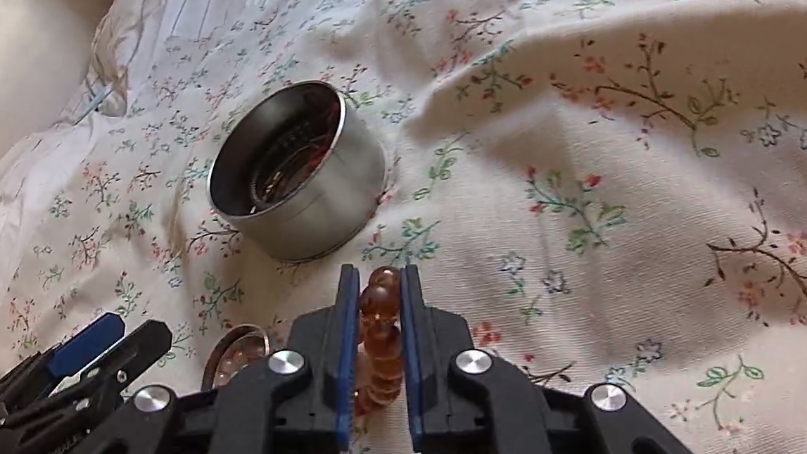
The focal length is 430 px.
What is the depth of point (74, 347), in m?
0.197
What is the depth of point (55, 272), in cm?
37.9
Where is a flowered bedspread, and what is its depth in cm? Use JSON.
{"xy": [637, 43], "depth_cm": 15.3}
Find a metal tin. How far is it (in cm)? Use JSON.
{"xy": [312, 208], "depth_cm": 21.4}
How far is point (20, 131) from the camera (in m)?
0.673
